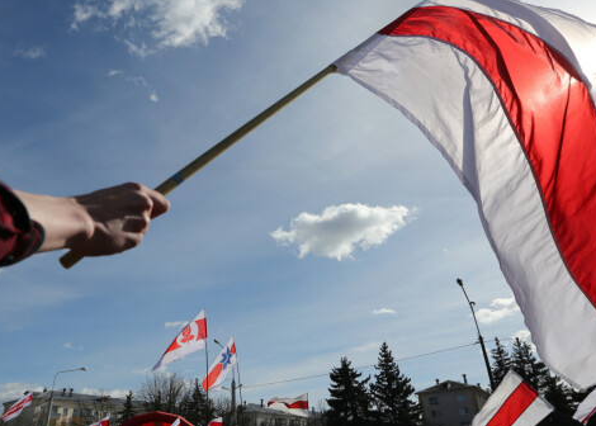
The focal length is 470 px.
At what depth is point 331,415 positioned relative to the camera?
173 feet

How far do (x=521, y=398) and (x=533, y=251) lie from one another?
7889mm

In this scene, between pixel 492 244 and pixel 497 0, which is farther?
pixel 497 0

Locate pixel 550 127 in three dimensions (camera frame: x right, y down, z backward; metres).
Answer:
(2.33, -0.79, -4.20)

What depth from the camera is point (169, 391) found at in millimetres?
55889

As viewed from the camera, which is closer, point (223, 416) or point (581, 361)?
point (581, 361)

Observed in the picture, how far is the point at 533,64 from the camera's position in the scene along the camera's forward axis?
4.42 meters

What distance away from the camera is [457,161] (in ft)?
14.5

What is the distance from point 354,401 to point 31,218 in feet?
185

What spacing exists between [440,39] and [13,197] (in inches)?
182

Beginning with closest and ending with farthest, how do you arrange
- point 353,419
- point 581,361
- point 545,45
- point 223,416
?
point 581,361 → point 545,45 → point 353,419 → point 223,416

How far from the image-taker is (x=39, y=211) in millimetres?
1208

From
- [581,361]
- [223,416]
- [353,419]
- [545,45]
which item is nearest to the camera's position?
[581,361]

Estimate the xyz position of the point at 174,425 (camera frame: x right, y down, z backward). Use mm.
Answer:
(-5394, 9335, -21420)

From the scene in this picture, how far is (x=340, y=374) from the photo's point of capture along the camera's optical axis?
54.5 metres

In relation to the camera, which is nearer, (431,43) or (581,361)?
(581,361)

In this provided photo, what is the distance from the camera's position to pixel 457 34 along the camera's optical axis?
477cm

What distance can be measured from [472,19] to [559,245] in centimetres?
249

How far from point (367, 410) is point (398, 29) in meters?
53.8

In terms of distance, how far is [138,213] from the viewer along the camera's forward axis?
1.51 metres

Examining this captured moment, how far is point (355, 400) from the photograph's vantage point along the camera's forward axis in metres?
53.0

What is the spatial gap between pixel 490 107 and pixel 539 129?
20.2 inches

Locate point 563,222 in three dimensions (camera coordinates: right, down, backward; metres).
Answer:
(2.29, 0.08, -3.93)
